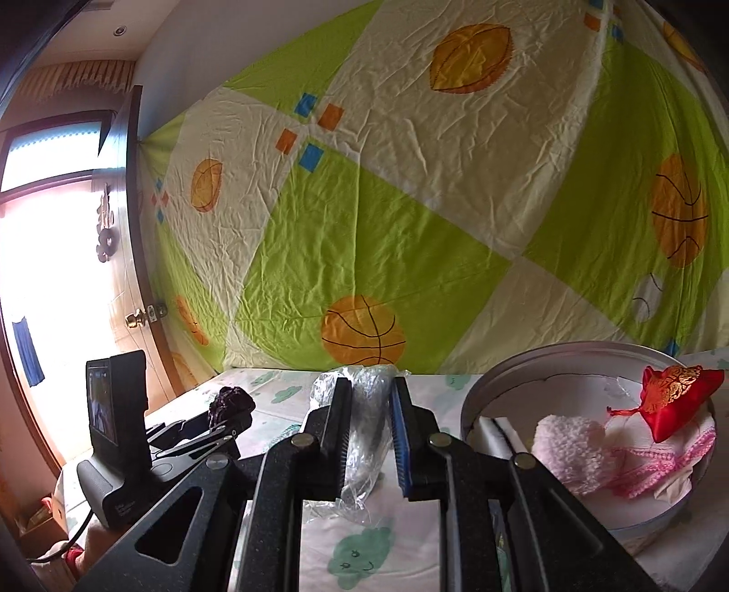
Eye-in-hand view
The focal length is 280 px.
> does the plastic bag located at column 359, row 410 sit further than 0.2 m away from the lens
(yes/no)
no
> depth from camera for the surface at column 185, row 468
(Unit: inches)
5.1 in
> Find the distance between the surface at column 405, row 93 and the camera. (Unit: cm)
29.5 cm
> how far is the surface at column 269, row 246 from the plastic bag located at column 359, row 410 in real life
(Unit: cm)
42.3 cm
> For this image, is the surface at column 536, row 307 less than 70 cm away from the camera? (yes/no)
yes
